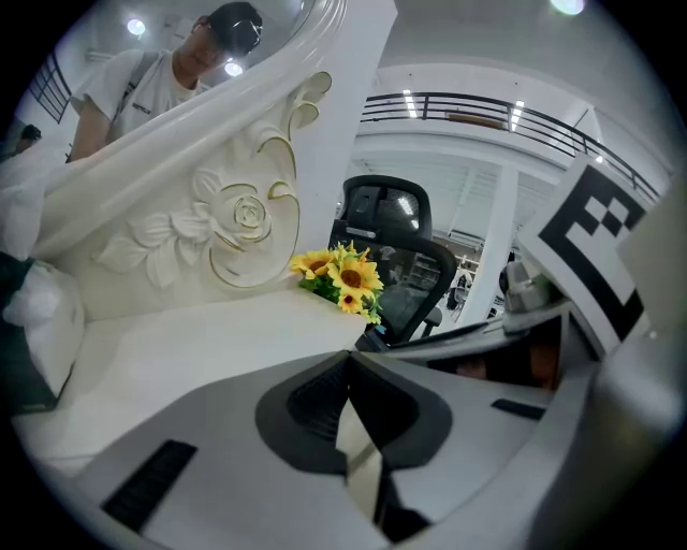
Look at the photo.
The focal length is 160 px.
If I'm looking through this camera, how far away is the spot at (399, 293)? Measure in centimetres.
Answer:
47.2 centimetres
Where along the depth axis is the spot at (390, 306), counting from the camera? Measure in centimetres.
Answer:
51.0 centimetres
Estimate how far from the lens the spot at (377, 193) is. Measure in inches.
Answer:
15.6 inches
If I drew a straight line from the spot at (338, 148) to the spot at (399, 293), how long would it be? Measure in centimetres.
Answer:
40.8 centimetres
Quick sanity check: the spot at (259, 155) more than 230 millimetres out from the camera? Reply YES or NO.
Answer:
NO
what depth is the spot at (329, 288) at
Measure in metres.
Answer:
0.254 metres
